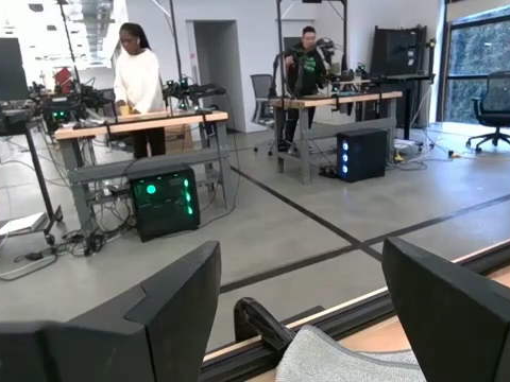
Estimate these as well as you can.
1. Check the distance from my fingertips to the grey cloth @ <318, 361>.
roughly 8.5 inches
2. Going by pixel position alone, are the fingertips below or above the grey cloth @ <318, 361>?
above
